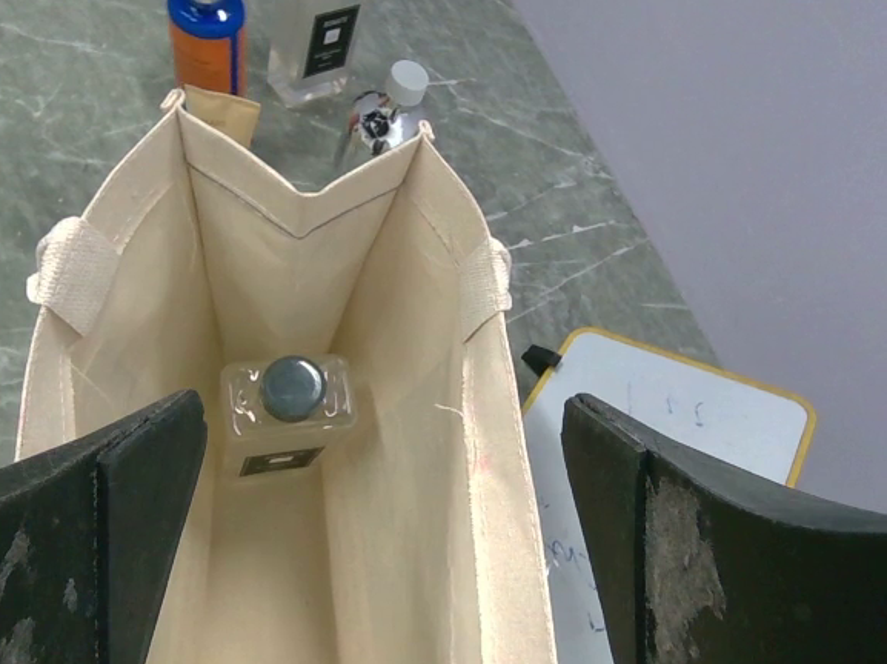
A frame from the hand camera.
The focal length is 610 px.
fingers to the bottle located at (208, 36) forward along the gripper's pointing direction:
14.1 inches.
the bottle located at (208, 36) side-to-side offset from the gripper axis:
5.6 inches left.
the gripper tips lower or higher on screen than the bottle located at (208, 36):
Lower.
